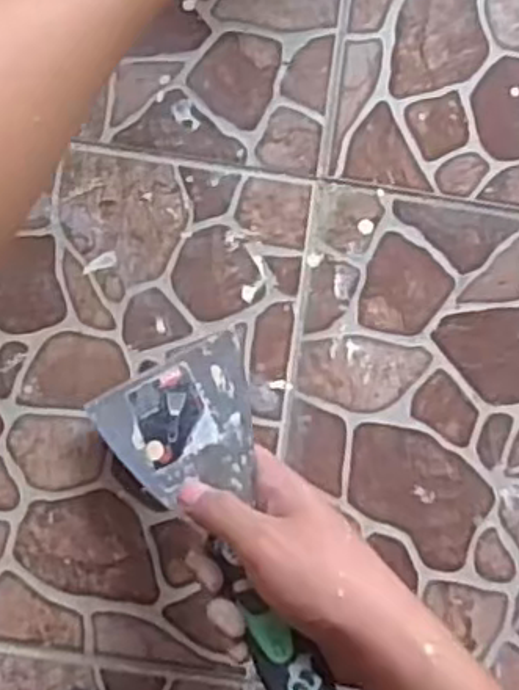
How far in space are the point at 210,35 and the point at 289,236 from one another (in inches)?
5.37

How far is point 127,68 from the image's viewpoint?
53.8 cm

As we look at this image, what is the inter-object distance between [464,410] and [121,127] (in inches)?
10.70

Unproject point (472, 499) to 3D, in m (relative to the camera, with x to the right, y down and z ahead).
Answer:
(0.127, 0.090, 0.561)

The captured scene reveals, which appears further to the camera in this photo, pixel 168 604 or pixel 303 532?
pixel 168 604

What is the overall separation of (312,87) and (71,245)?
180 mm

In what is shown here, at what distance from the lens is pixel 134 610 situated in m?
0.539

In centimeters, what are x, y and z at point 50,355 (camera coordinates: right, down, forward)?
(-12.5, 0.6, 53.5)

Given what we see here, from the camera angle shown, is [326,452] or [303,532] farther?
[326,452]

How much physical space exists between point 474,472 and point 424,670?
172 mm

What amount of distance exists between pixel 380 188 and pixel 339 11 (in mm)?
117

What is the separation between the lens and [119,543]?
0.539 meters

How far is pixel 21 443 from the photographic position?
534 millimetres

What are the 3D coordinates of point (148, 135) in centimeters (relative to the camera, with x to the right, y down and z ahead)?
(-6.9, -12.9, 53.8)

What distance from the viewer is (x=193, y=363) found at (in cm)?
51.7

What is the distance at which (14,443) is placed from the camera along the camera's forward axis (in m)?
0.533

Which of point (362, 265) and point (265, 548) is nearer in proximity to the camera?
point (265, 548)

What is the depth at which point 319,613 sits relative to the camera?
0.420 metres

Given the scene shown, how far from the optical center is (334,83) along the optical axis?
1.802ft

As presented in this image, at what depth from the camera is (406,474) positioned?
0.557 meters

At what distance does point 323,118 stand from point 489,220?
12.2cm
